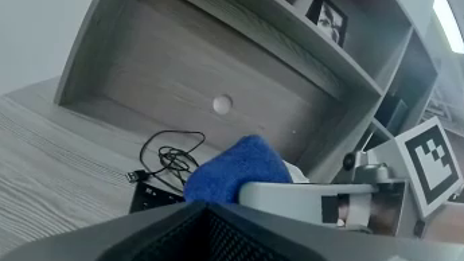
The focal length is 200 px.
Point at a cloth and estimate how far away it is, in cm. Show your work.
Pixel: (234, 164)
Opposite edges: (185, 189), (278, 155)
Span in pixels = sqrt((278 - 185)**2 + (189 - 155)**2) = 99 px
Real span ~ 8.9 cm
Depth = focal length * real span / span in pixels = 200 * 8.9 / 99 = 18.0 cm
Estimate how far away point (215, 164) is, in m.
0.171
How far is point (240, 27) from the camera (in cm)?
43.4
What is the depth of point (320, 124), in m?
0.557
